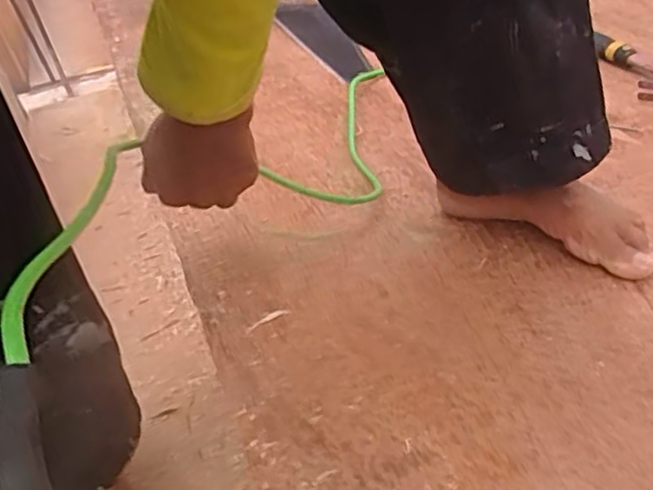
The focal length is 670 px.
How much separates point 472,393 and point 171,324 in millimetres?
529

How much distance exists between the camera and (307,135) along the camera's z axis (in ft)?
2.710

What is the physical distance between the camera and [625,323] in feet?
1.540

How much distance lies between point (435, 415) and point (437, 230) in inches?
8.45

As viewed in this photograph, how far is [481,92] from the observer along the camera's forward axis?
1.547 ft

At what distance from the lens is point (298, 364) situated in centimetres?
50.9

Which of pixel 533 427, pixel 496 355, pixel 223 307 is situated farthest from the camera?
pixel 223 307

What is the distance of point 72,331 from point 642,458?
16.39 inches

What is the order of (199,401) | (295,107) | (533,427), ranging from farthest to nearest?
(295,107)
(199,401)
(533,427)

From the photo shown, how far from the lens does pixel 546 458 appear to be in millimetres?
392

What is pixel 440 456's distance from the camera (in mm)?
411

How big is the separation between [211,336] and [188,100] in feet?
0.615

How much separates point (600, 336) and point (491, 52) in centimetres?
22.0

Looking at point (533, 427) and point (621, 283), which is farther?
point (621, 283)

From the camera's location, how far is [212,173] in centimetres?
57.7

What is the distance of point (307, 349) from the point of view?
0.520 meters

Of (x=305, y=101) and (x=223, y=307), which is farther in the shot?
(x=305, y=101)

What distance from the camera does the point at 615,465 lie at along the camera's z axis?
14.91 inches

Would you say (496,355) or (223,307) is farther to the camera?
(223,307)

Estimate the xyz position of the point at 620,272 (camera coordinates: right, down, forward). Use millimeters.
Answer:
(236, 22, 501)

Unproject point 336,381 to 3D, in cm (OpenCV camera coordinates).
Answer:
(1.1, 9.7, 48.8)

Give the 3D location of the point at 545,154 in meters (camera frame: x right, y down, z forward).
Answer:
(0.160, -0.066, 0.465)

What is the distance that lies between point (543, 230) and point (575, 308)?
8.6 cm
